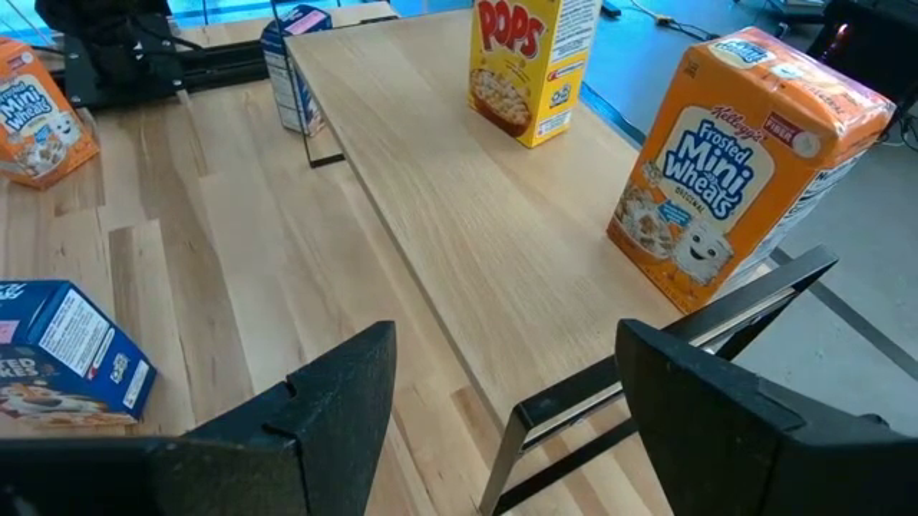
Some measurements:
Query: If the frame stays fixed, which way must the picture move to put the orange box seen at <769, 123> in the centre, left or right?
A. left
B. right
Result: A
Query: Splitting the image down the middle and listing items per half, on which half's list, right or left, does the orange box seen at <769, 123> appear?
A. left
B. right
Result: B
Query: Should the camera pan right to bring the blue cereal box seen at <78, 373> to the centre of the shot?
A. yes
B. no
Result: B
